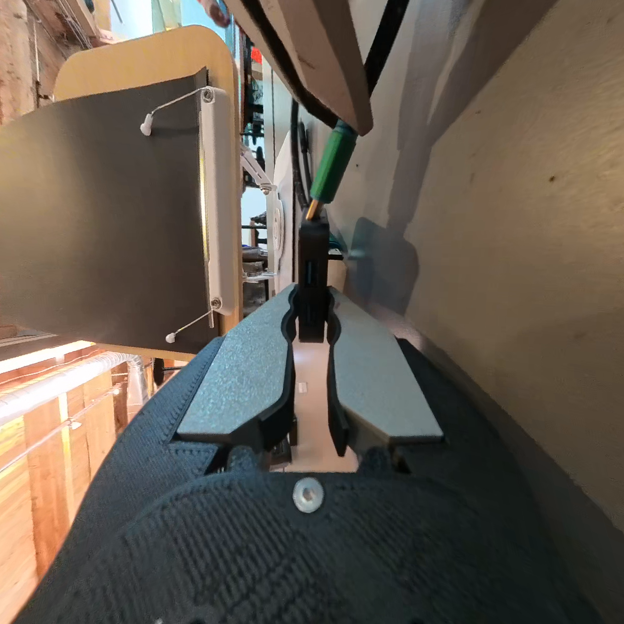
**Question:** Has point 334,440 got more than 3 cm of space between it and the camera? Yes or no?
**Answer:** yes

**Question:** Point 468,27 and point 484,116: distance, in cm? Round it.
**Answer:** 3 cm

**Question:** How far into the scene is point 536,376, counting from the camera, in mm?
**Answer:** 64 mm

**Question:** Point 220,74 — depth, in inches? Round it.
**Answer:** 10 in

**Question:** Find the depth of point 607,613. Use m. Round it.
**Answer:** 0.05 m

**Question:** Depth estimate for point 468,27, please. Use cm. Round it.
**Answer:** 8 cm

